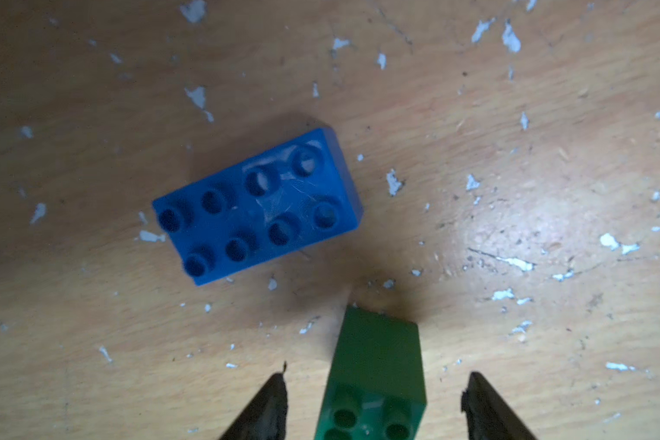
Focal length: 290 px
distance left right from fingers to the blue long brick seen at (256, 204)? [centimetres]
Left 3.5 centimetres.

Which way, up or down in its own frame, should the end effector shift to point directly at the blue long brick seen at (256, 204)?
Up.

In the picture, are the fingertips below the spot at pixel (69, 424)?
No.

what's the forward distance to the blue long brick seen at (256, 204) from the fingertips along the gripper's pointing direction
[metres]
0.023 metres.

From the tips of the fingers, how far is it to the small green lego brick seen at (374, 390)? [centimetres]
0.7 centimetres.

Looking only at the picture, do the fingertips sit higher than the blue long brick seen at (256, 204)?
No.

